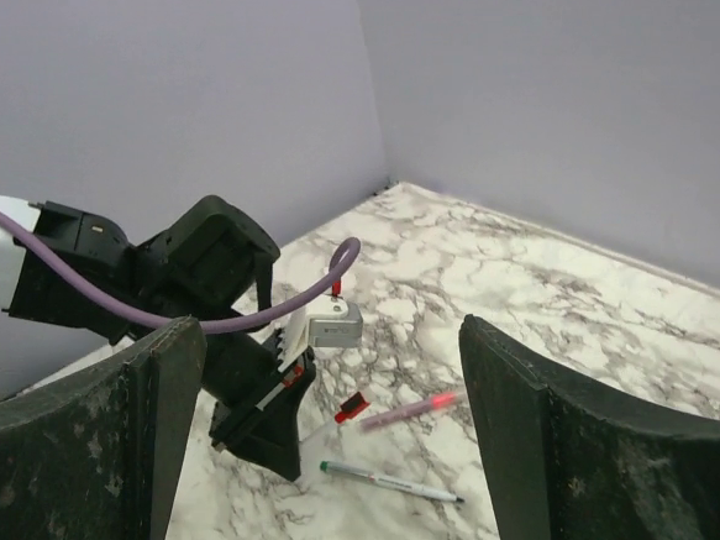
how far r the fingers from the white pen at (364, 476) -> 34.7 centimeters
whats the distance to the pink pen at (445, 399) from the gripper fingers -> 37.8 centimeters
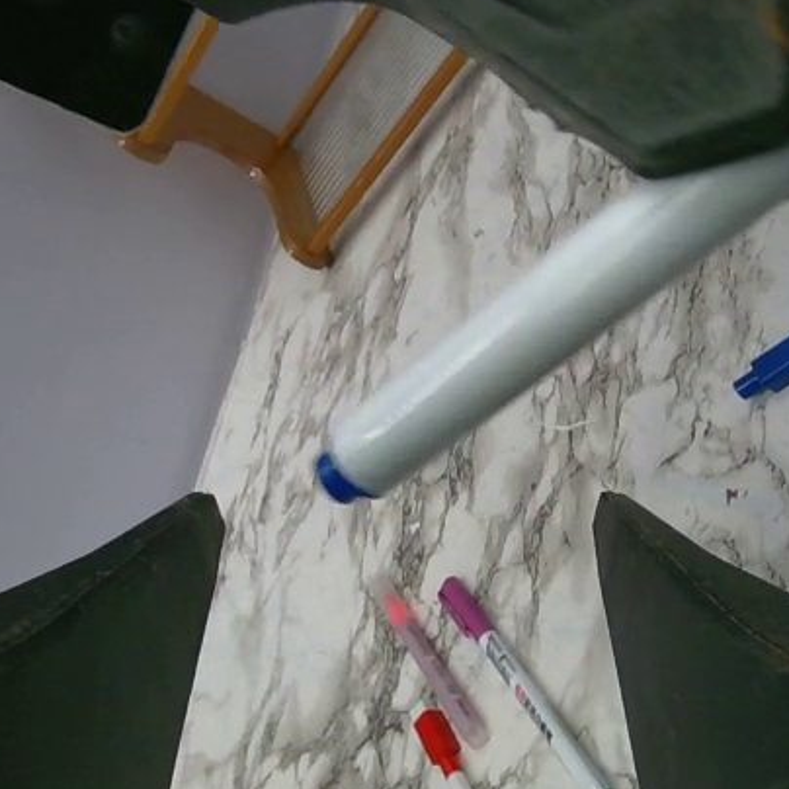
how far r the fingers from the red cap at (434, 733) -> 26.6 centimeters
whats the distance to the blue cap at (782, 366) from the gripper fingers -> 20.4 centimeters
